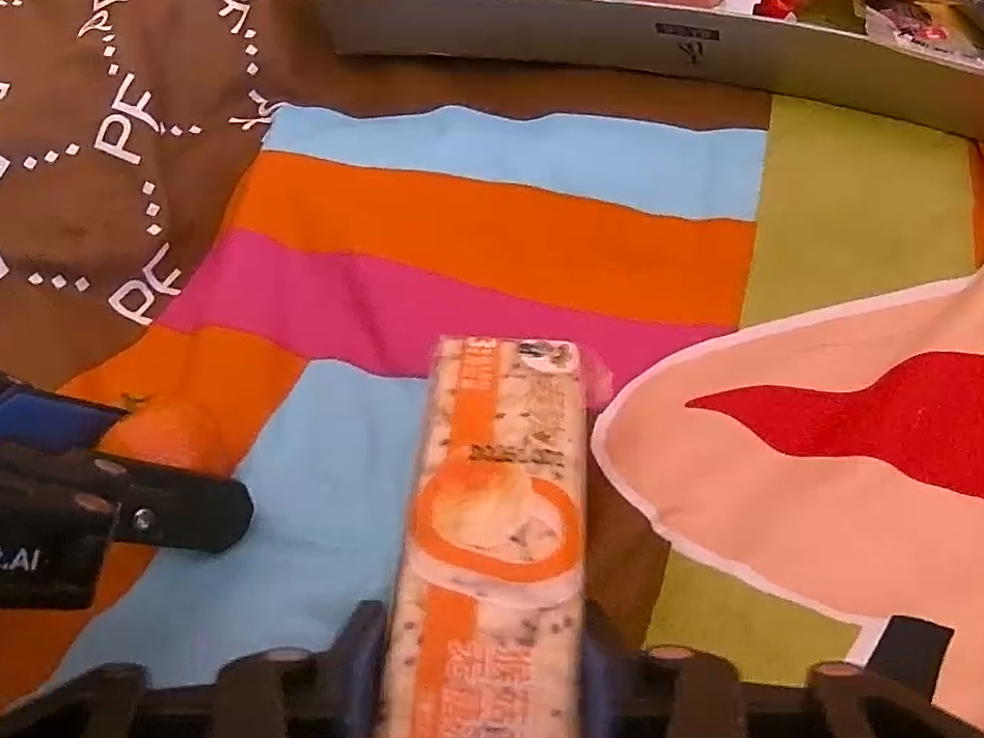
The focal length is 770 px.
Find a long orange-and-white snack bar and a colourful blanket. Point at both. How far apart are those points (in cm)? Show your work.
Long orange-and-white snack bar: pixel (500, 488), depth ≈ 13.7 cm
Colourful blanket: pixel (521, 218), depth ≈ 24.6 cm
Gap across the image ≈ 8.2 cm
Depth gap = 24.6 - 13.7 = 10.9 cm
Distance = sqrt(gap across the image^2 + depth gap^2) = sqrt(8.2^2 + 10.9^2) = 13.6 cm
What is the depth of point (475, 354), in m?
0.158
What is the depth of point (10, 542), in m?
0.102
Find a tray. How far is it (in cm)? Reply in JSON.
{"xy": [729, 47], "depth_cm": 24.0}
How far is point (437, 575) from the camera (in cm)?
12.6
